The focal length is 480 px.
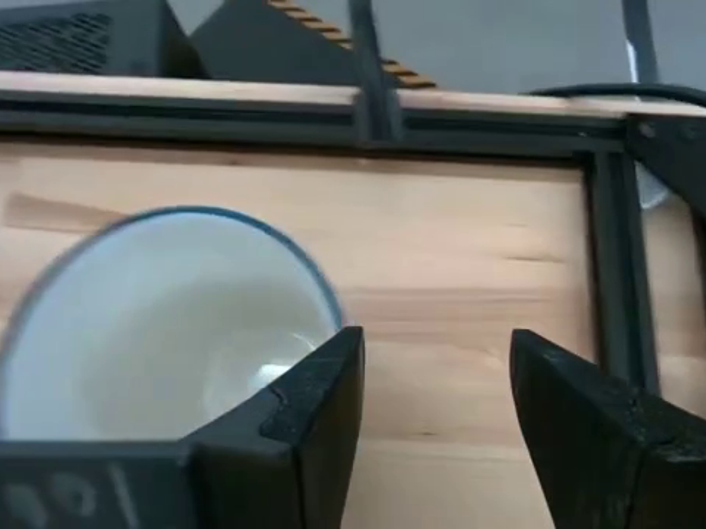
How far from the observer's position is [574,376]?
2.91 inches

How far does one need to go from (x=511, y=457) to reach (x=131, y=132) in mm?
231

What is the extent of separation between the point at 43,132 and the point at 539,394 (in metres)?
0.274

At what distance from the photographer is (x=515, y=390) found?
97mm

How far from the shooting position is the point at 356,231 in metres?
0.220

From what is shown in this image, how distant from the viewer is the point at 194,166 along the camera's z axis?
0.239 m

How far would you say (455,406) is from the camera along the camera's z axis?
189 mm

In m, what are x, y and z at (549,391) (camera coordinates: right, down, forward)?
(0.034, 0.022, 0.080)

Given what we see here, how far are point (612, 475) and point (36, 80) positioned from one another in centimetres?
30.7

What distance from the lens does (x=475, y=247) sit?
21.2cm

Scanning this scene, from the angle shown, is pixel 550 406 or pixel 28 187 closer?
pixel 550 406

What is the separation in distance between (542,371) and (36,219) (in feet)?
0.826

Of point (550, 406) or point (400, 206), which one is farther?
point (400, 206)

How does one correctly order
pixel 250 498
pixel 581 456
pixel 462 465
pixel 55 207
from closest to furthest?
pixel 250 498
pixel 581 456
pixel 462 465
pixel 55 207

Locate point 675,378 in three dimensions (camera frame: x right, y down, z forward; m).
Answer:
(0.135, 0.048, 0.187)

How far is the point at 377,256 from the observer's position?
21.5 cm

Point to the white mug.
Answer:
(159, 346)

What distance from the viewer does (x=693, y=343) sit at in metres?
0.191
